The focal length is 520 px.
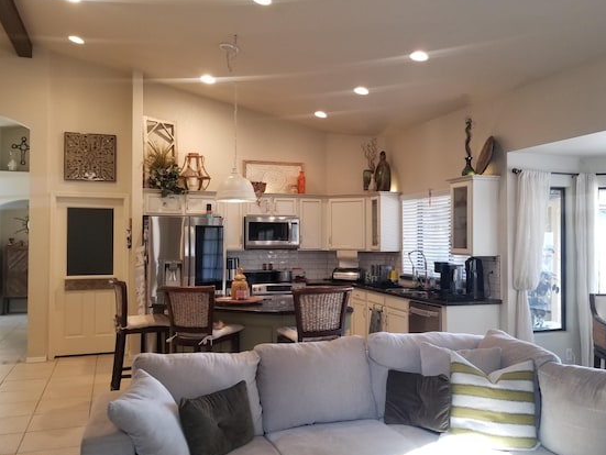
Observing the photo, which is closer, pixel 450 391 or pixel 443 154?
pixel 450 391

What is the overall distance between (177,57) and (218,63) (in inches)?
18.9

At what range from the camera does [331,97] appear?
6.05 metres

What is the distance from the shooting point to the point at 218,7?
4272 mm

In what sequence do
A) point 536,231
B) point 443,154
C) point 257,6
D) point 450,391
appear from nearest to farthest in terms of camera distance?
point 450,391, point 257,6, point 536,231, point 443,154

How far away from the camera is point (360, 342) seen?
130 inches

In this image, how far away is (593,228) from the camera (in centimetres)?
511

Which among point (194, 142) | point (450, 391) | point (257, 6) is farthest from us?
point (194, 142)

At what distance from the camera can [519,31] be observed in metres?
3.70

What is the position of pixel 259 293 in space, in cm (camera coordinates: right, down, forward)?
(-57, 87, 674)

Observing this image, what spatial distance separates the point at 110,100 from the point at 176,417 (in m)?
5.65

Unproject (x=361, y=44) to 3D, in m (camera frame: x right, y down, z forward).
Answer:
(0.50, -1.56, 4.39)

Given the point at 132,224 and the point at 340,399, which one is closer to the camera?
the point at 340,399

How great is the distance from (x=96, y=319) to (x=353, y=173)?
414cm

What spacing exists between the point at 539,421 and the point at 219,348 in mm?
2854

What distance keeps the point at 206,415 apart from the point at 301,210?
5004mm

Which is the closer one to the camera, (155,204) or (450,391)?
(450,391)

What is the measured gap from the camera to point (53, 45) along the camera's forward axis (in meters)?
6.49

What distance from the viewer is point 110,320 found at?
7.08 metres

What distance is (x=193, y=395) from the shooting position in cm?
277

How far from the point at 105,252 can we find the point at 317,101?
3.51m

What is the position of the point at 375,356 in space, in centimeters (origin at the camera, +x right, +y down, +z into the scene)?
(45, 80, 320)

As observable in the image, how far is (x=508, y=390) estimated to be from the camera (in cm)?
271
